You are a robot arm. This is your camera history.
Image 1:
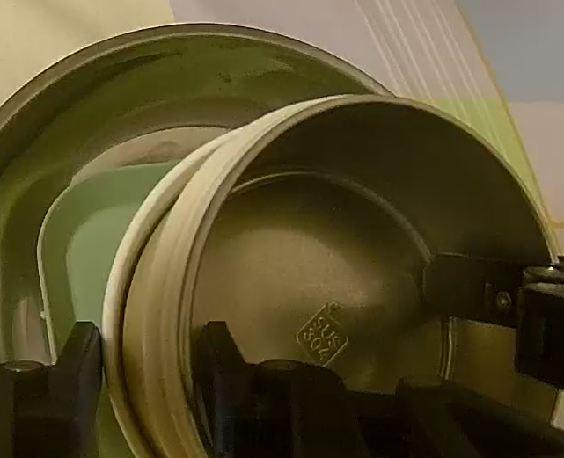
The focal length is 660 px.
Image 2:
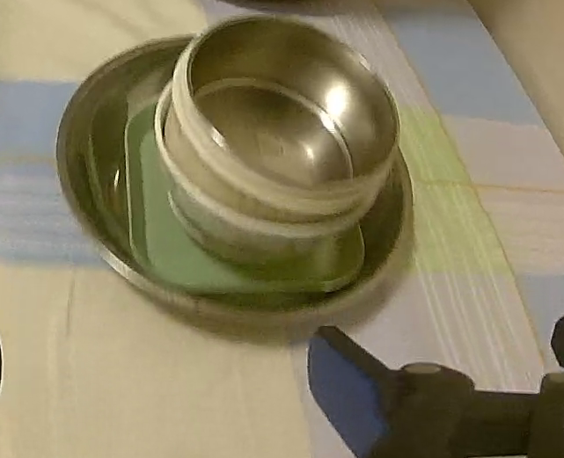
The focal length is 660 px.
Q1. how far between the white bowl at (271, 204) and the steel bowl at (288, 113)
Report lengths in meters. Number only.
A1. 0.083

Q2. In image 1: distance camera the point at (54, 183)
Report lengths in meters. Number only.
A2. 0.216

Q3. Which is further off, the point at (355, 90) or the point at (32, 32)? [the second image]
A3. point at (32, 32)

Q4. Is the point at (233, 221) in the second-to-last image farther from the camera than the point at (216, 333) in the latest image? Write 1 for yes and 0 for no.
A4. 0

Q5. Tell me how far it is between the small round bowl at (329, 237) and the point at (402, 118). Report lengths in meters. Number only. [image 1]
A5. 0.047

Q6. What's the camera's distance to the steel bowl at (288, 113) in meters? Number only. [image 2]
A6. 0.370

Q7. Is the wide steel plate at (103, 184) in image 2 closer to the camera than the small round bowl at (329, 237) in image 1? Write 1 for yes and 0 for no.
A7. 0

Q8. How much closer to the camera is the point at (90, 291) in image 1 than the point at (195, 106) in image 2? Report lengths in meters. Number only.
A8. 0.078

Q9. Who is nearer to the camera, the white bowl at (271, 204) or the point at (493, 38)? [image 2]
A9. white bowl at (271, 204)

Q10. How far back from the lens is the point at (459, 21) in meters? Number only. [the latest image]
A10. 0.618

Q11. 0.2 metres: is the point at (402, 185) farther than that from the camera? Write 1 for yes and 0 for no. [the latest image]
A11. 1

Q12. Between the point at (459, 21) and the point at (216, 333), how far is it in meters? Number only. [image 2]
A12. 0.430

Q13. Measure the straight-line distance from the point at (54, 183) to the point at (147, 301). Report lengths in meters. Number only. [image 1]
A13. 0.097

